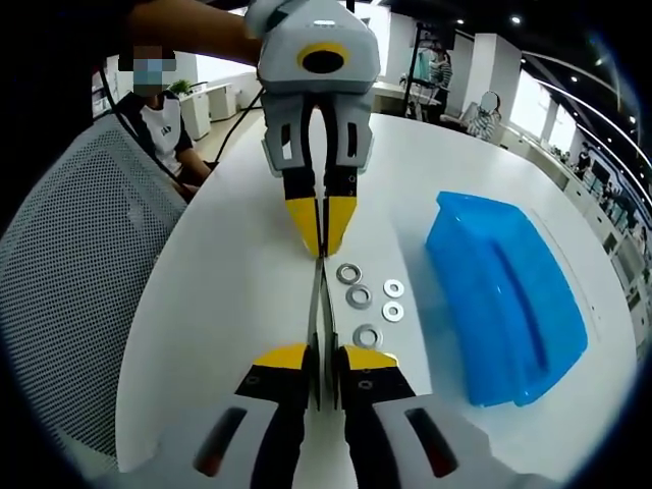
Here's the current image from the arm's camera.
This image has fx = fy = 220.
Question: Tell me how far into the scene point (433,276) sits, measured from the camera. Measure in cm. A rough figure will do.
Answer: approx. 16 centimeters

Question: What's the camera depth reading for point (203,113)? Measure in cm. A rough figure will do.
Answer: approx. 234 centimeters

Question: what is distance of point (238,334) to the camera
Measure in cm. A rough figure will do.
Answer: approx. 12 centimeters

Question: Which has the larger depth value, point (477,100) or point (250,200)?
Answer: point (477,100)

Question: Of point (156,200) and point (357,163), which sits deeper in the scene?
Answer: point (156,200)

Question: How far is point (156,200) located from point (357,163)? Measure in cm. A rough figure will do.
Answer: approx. 21 centimeters

